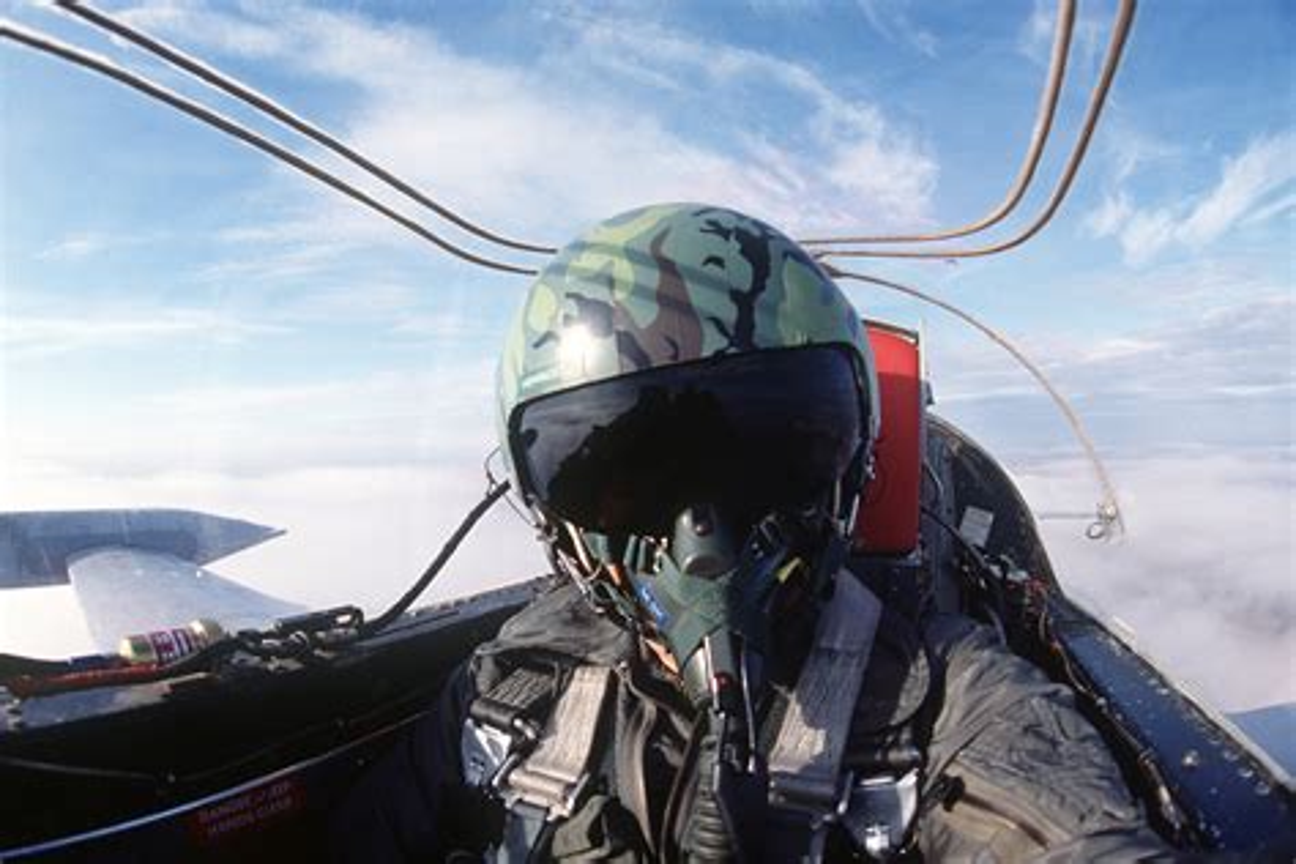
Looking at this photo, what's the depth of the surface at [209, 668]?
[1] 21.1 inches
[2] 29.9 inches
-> [2] 29.9 inches
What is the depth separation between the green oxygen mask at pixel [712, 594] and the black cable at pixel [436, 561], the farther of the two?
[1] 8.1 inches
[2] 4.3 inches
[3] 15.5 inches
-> [1] 8.1 inches
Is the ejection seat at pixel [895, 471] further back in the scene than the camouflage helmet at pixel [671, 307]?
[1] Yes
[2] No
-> [1] Yes
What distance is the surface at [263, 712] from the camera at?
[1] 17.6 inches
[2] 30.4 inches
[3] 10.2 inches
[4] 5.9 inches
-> [2] 30.4 inches
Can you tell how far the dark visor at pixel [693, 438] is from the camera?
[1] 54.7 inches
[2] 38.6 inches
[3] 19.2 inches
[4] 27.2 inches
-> [4] 27.2 inches
